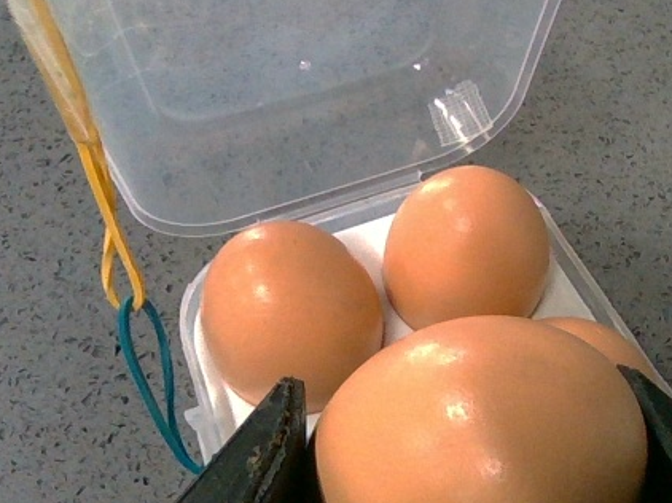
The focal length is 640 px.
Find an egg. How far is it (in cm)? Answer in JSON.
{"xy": [481, 448], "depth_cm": 7.5}
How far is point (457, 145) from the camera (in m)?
0.175
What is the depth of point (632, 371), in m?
0.099
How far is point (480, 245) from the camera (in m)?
0.145
